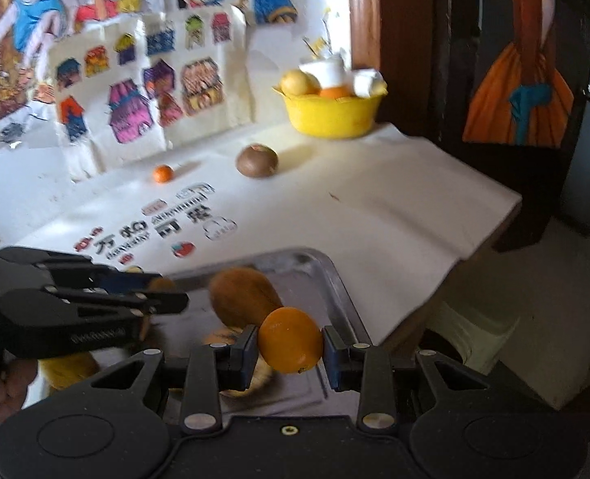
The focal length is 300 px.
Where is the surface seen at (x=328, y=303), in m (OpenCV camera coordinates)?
(0.030, 0.056, 0.264)

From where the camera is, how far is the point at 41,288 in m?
0.13

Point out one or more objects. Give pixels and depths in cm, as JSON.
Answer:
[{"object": "bright orange fruit", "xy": [291, 340], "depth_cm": 12.3}]

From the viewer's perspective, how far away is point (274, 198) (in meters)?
0.42

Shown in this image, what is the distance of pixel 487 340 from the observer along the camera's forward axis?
532 mm

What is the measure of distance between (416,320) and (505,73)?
852 millimetres

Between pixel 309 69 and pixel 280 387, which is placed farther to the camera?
pixel 309 69

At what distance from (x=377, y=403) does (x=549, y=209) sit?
5.109 ft

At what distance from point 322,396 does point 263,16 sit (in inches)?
24.81

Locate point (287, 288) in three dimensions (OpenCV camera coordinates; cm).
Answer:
(-0.7, 4.7, 28.7)

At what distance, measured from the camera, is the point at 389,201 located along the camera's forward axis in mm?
395

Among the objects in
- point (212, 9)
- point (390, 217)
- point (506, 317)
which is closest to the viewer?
point (390, 217)

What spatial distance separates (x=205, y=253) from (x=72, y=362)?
0.19 m

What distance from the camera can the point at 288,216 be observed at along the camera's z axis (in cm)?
38.4

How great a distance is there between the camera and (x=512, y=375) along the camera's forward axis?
2.407ft

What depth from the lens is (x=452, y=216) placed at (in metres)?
0.36

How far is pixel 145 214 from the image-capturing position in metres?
0.42
